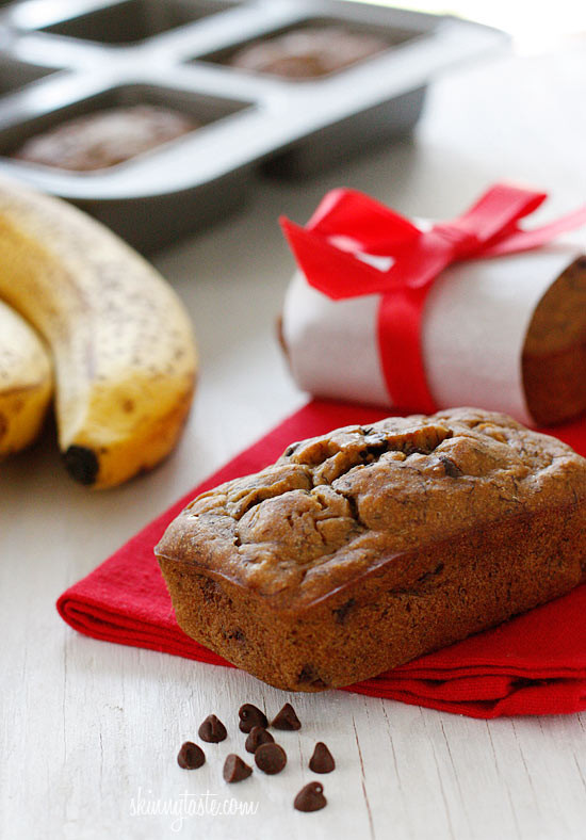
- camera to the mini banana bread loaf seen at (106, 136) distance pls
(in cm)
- It's roughly 83.2 cm from the lens.
